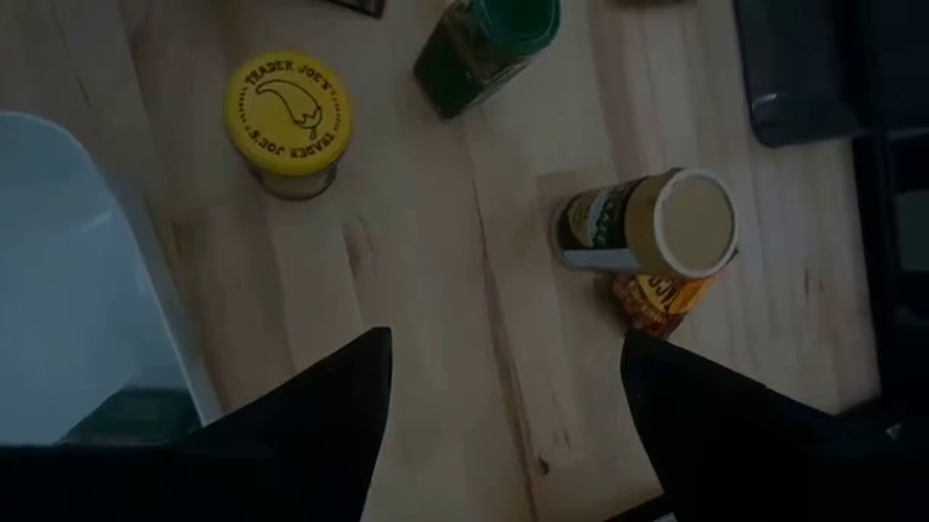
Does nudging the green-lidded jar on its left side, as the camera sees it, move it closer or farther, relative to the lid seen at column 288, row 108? Farther
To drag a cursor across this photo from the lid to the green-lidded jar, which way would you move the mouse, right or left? Right
